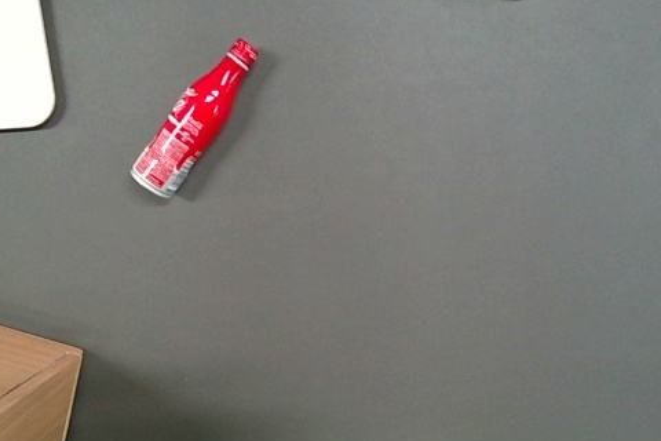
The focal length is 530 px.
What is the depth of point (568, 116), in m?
0.601
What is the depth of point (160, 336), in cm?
65.7
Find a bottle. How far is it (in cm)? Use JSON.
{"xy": [196, 119], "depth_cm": 56.1}
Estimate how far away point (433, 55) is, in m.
0.589
